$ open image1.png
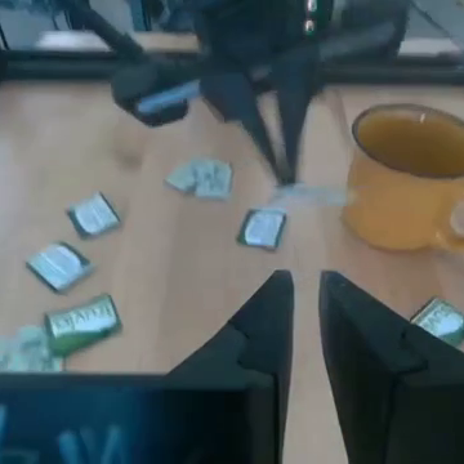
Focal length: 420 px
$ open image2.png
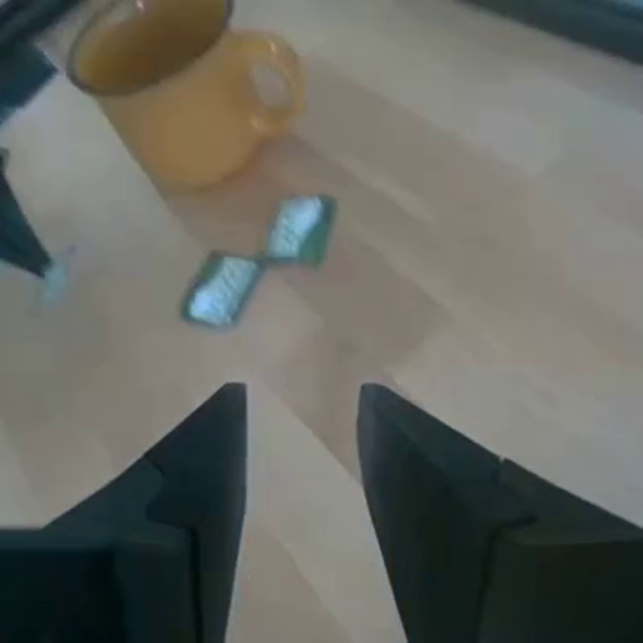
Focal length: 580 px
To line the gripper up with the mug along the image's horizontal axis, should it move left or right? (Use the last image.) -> left
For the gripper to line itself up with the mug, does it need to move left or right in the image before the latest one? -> right
